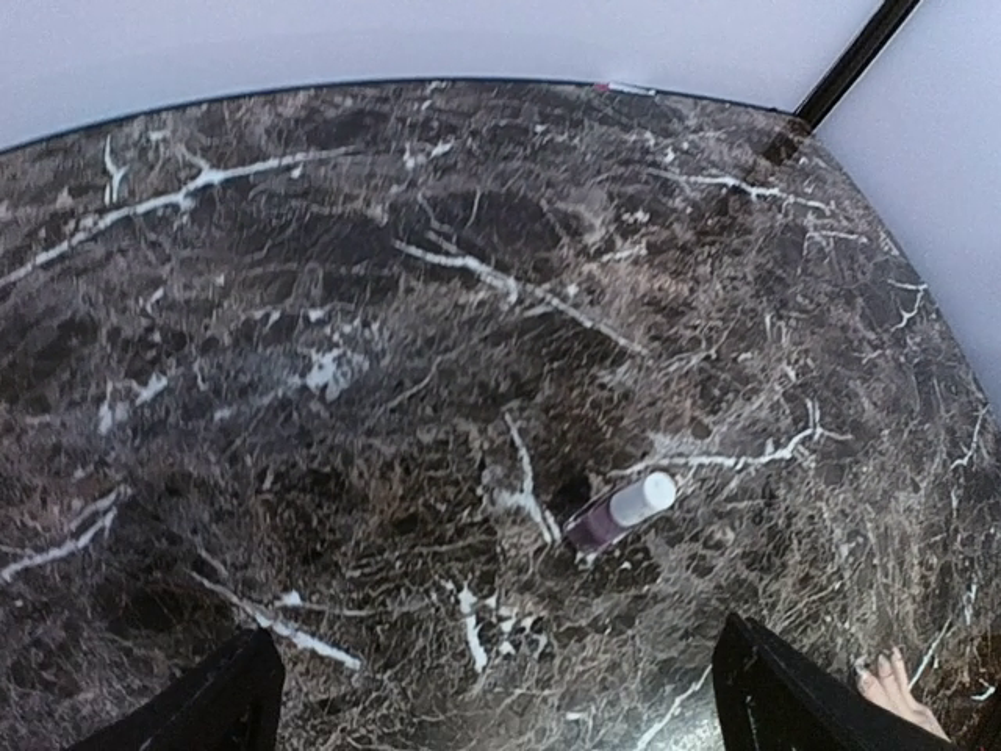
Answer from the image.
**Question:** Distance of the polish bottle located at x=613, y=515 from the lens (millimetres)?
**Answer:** Approximately 225 millimetres.

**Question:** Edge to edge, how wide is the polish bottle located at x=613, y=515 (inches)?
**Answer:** I'd say 0.7 inches.

